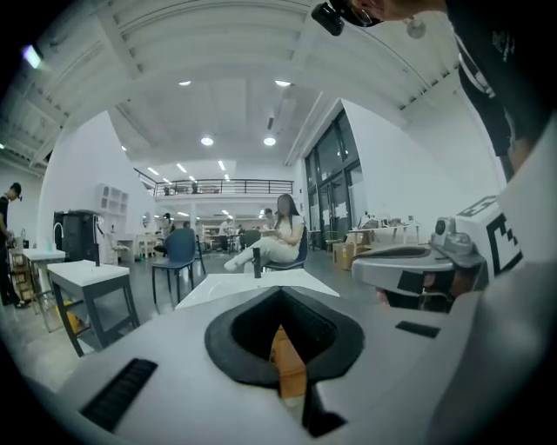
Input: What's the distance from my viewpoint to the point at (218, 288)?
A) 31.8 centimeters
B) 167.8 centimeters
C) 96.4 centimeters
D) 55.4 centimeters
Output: D
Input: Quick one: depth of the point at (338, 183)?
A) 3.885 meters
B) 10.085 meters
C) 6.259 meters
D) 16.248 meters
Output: A
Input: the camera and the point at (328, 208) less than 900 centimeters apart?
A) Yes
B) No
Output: A
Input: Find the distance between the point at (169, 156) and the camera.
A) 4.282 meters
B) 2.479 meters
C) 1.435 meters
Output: A
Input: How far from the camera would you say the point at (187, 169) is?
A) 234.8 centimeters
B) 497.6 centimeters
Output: B
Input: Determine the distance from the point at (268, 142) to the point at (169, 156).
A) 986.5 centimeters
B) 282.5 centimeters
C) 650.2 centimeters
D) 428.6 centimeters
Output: D
